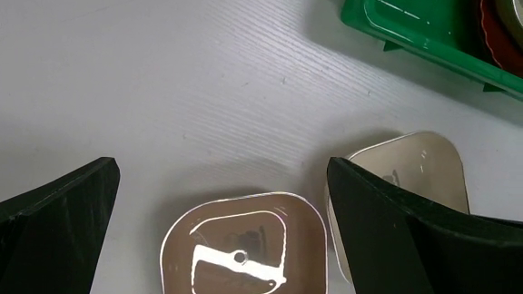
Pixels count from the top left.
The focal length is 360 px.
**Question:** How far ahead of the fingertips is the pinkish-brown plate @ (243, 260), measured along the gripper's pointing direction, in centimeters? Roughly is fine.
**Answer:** 3 cm

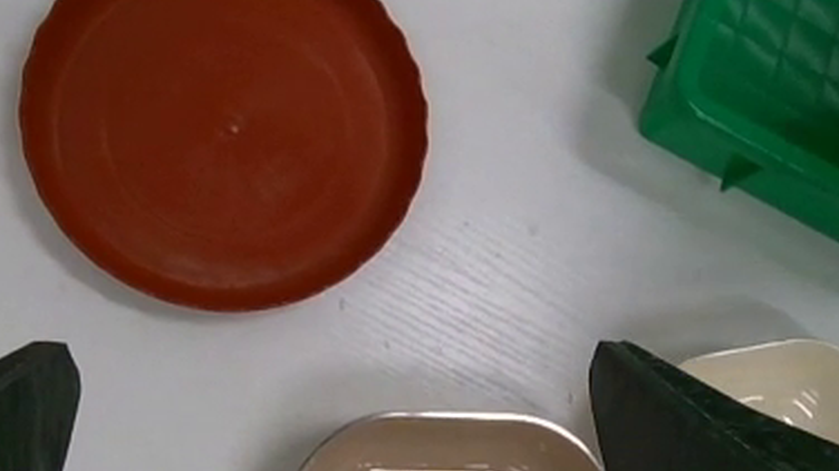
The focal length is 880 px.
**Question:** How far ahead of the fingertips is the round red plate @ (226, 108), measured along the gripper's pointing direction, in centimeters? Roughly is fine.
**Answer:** 22 cm

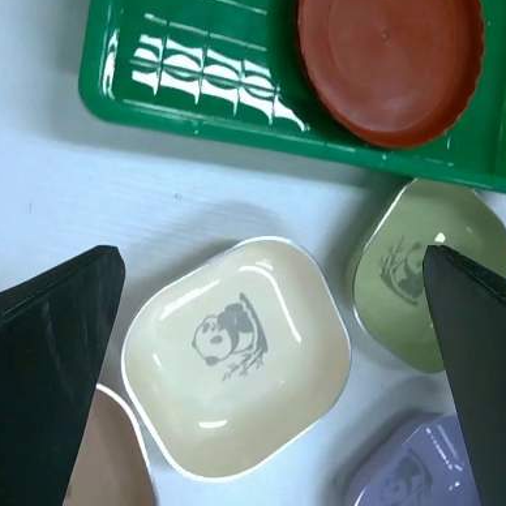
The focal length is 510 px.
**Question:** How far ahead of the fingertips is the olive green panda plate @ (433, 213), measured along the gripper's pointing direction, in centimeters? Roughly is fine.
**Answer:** 18 cm

